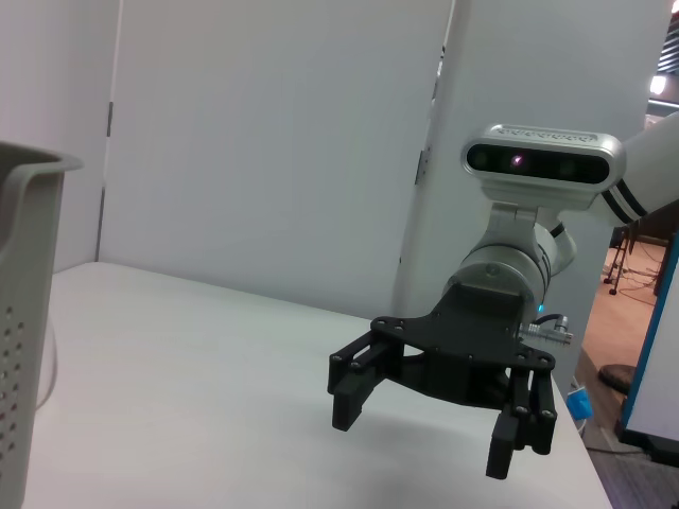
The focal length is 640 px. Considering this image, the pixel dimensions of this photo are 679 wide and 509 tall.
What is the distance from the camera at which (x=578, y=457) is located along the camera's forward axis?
1.766 feet

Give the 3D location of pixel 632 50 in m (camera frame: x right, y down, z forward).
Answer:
(0.359, -0.251, 0.784)

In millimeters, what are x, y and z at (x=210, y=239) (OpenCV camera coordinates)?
(-162, -26, 851)

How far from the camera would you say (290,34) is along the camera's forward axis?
31.43 inches

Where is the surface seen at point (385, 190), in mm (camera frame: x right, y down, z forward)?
(67, -88, 826)

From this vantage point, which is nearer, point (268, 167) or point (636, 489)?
point (268, 167)

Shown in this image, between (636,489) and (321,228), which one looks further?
(636,489)

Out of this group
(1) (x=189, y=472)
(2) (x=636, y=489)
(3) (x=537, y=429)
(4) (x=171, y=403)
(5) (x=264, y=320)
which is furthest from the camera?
(2) (x=636, y=489)

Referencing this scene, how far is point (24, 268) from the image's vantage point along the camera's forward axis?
0.938 feet

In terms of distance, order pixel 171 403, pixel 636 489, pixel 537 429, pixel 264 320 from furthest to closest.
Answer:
pixel 636 489, pixel 264 320, pixel 171 403, pixel 537 429

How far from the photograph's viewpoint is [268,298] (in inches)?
32.60

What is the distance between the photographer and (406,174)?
0.821m

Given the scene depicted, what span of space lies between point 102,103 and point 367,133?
0.331m

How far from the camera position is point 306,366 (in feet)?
2.051

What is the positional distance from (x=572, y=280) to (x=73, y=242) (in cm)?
63.7

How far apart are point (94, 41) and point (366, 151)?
0.348 m

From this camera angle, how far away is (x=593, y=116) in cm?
80.1

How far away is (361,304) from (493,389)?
496mm

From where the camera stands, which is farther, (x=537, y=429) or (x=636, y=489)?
(x=636, y=489)

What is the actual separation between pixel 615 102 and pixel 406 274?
0.330m

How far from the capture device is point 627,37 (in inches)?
30.76

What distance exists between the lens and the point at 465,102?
804mm

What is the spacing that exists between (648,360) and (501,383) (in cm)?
170.4
